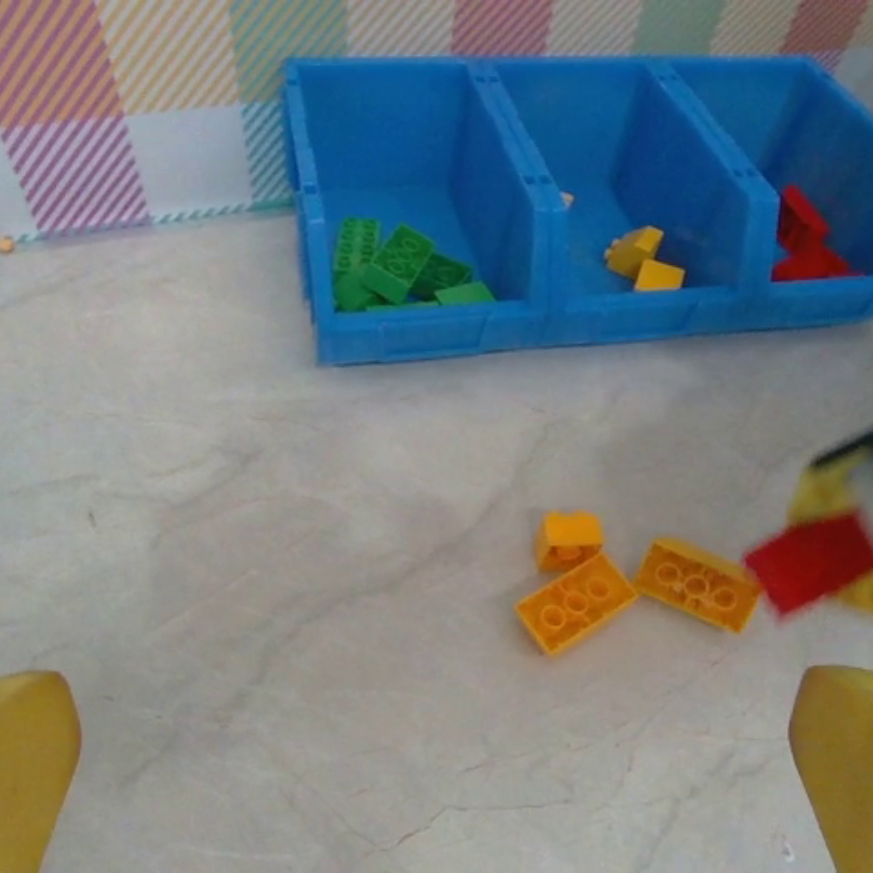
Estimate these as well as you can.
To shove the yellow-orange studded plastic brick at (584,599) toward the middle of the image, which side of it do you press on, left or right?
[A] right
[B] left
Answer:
[A] right
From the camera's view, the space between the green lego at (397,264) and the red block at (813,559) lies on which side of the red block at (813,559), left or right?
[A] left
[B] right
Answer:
[A] left
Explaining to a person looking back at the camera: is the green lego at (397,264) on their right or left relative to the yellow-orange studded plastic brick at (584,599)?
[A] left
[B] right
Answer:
[B] right
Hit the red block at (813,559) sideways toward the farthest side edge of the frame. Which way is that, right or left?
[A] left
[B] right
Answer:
[A] left
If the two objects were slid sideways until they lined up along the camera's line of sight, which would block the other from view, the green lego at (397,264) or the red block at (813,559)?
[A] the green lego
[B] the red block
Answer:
[B] the red block
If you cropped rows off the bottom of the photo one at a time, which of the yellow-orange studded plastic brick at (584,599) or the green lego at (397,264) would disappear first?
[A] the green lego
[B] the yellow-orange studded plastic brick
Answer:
[B] the yellow-orange studded plastic brick
